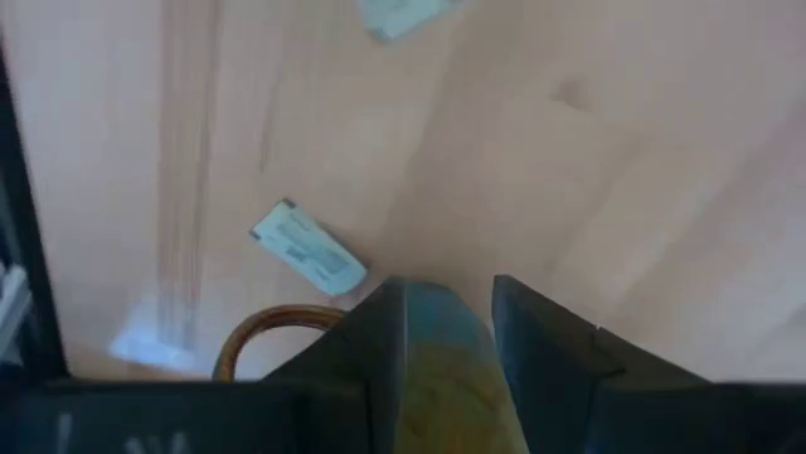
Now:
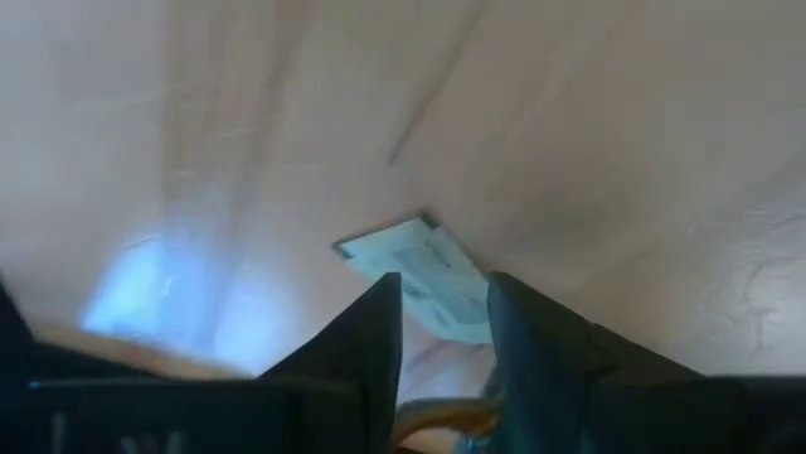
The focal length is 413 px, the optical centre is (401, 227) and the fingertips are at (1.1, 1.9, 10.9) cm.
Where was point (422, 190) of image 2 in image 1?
[283, 183]
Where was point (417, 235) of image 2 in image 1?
[285, 213]
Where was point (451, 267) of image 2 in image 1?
[309, 230]
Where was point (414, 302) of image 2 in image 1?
[302, 264]
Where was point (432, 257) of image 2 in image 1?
[298, 226]
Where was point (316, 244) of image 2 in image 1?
[238, 232]
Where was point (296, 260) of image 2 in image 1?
[231, 248]
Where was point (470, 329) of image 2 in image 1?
[340, 278]
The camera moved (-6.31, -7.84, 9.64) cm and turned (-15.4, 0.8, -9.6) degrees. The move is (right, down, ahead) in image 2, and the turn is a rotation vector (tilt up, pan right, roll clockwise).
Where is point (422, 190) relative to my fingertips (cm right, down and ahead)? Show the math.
Match in image 1: (283, 183)
Lens distortion: small
With the camera's turn undone = (283, 183) rotated by (15.4, -0.8, 9.6) degrees = (287, 43)
Parallax in y = 43 - 190 = -147 px
Pixels from centre = 43 - 227 = -184 px
Depth = (focal length * move down - pixels from centre * move ahead) / parallax = (413 * (-7.84) - (-184) * 9.64) / (-147) = (-3237.92 - (-1773.76)) / (-147) = -1464.16 / (-147) = 10.0 cm
Right of the camera = (x - centre x) * depth / focal length = (422 - 401) * 10.0 / 413 = 0.5 cm
Down from the camera = (y - centre y) * depth / focal length = (190 - 227) * 10.0 / 413 = -0.9 cm
From the fingertips = (right, down, depth) - fingertips = (0.5, -0.9, 10.0) - (1.1, 1.9, 10.9) = (-0.6, -2.8, -0.9) cm
Between the fingers? no
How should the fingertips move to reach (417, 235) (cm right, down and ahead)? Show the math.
Match in image 1: (285, 213)
Lens distortion: small
With the camera's turn undone = (285, 213) rotated by (15.4, -0.8, 9.6) degrees = (286, 77)
Parallax in y = 77 - 235 = -158 px
Pixels from centre = 77 - 227 = -150 px
Depth = (focal length * move down - pixels from centre * move ahead) / parallax = (413 * (-7.84) - (-150) * 9.64) / (-158) = (-3237.92 - (-1446)) / (-158) = -1791.92 / (-158) = 11.3 cm
Right of the camera = (x - centre x) * depth / focal length = (417 - 401) * 11.3 / 413 = 0.4 cm
Down from the camera = (y - centre y) * depth / focal length = (235 - 227) * 11.3 / 413 = 0.2 cm
From the fingertips = (right, down, depth) - fingertips = (0.4, 0.2, 11.3) - (1.1, 1.9, 10.9) = (-0.7, -1.7, 0.4) cm
Between the fingers? maybe
